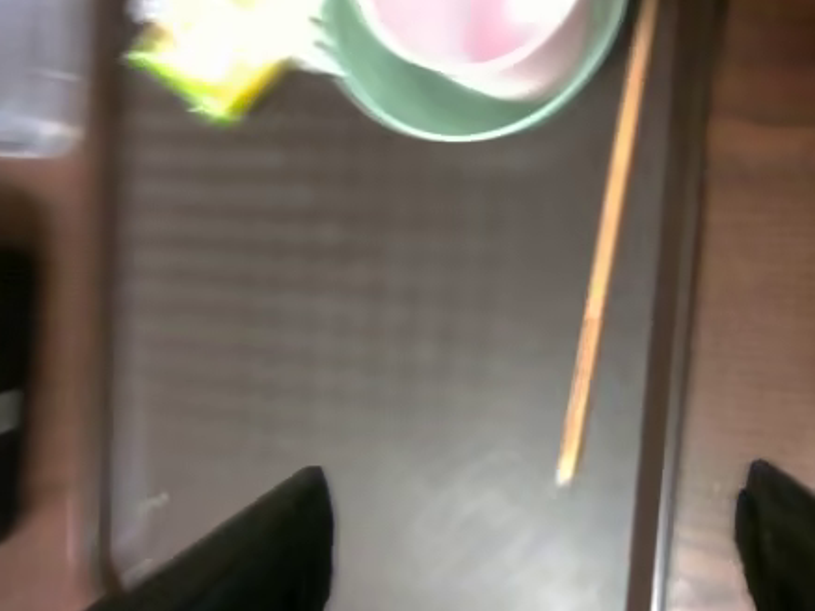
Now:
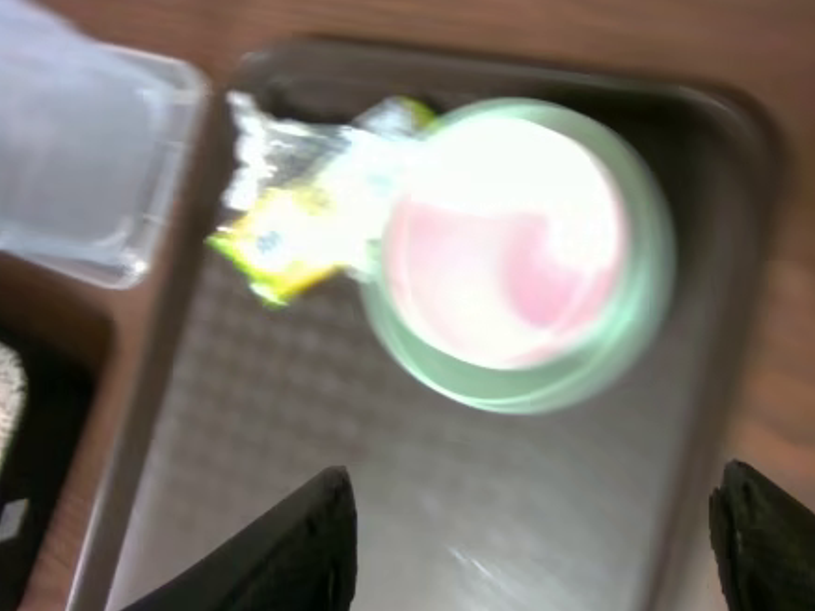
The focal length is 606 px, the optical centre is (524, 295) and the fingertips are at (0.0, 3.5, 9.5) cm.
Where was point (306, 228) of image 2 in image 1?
[237, 20]
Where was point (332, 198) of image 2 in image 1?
out of view
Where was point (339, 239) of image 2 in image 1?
[279, 26]
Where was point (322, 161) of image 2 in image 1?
out of view
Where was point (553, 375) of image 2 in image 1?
[537, 105]
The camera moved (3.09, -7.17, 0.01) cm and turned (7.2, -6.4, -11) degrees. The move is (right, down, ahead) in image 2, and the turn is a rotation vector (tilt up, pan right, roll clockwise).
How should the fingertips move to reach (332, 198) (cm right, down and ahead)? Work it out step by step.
Same point in image 1: out of view, so can't triangulate
Depth ≈ 27.2 cm
Right of the camera = (x - centre x) × depth / focal length = (332 - 524) × 27.2 / 606 = -8.6 cm
Down from the camera = (y - centre y) × depth / focal length = (198 - 295) × 27.2 / 606 = -4.4 cm
Offset = (right, down, depth) - fingertips = (-8.6, -4.4, 27.2) - (0.0, 3.5, 9.5) = (-8.6, -7.9, 17.7) cm
Would closing now pinch that exact spot? no
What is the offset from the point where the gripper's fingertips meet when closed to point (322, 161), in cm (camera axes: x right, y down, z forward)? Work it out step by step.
Same point in image 1: out of view, so can't triangulate
Depth ≈ 27.7 cm
Right of the camera = (x - centre x) × depth / focal length = (322 - 524) × 27.7 / 606 = -9.2 cm
Down from the camera = (y - centre y) × depth / focal length = (161 - 295) × 27.7 / 606 = -6.1 cm
Offset = (right, down, depth) - fingertips = (-9.2, -6.1, 27.7) - (0.0, 3.5, 9.5) = (-9.2, -9.6, 18.2) cm
Would closing now pinch that exact spot? no
